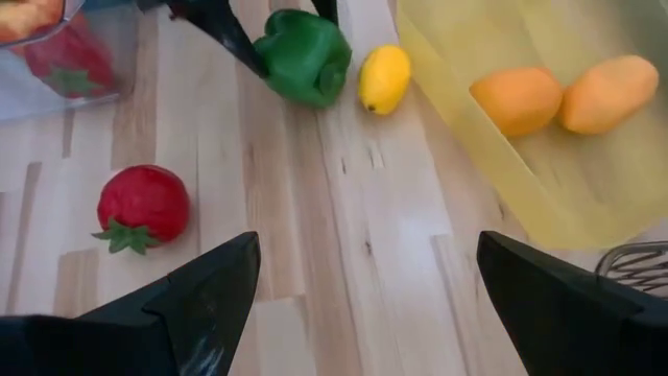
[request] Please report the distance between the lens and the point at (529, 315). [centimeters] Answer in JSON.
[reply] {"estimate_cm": 8.2}
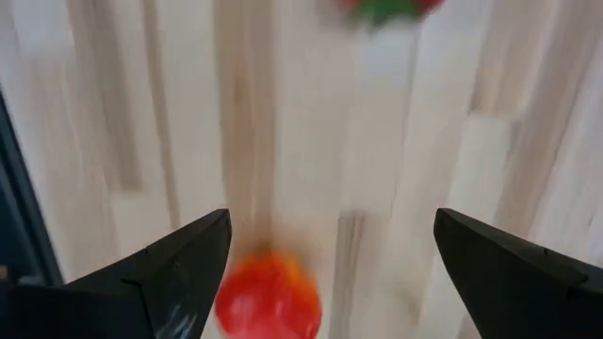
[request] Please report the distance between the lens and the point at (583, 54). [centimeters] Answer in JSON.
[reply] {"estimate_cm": 20.7}
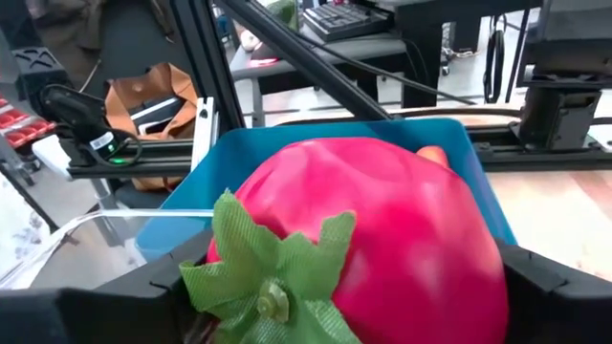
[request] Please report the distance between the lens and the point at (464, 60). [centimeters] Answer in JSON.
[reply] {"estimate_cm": 227.7}
